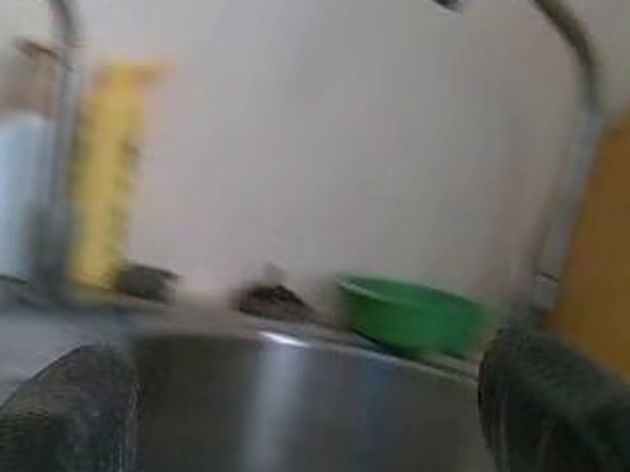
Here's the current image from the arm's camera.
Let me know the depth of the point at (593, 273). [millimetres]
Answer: 778 millimetres.
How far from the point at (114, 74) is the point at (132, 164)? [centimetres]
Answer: 7.8 centimetres.
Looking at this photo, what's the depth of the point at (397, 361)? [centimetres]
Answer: 70.6 centimetres.
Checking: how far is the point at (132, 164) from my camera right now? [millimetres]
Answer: 717 millimetres.
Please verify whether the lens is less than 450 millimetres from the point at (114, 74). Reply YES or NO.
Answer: NO.
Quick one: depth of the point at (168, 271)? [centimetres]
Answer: 74.5 centimetres.
